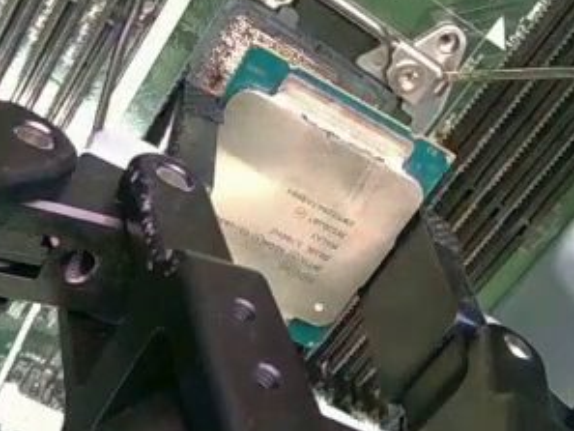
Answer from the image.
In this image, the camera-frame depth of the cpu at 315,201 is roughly 5.9 in.
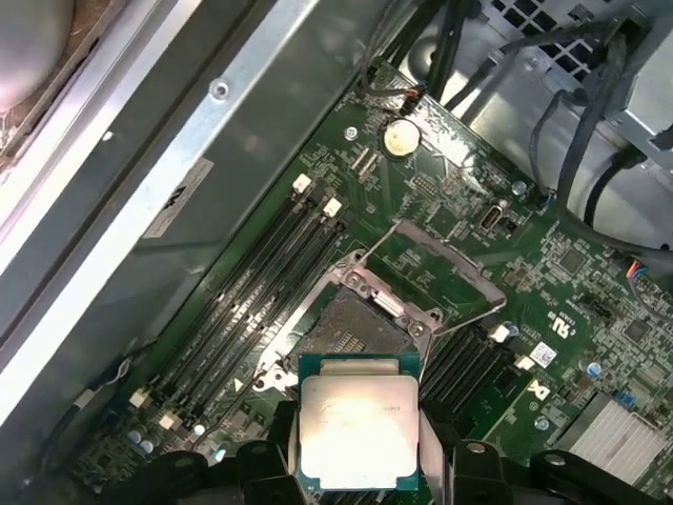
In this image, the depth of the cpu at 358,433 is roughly 5.9 in.
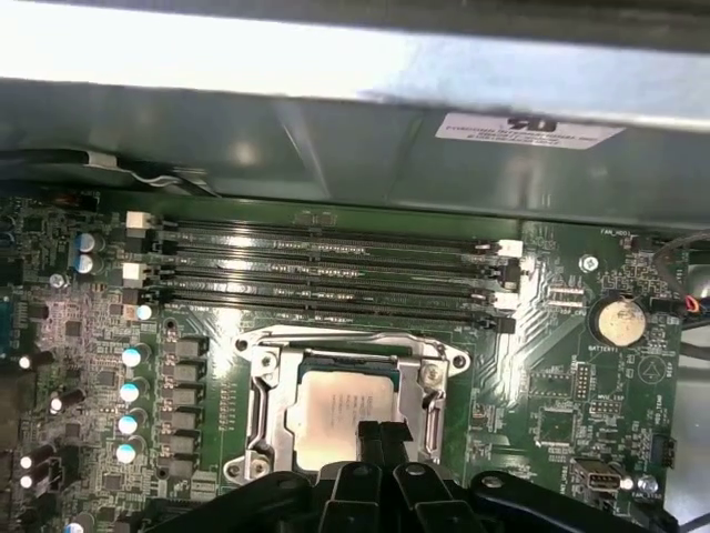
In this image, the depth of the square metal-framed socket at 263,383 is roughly 7.5 in.
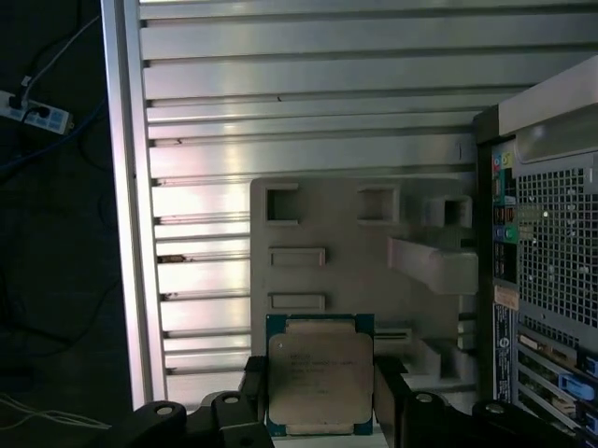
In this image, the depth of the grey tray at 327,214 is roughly 14.8 in.
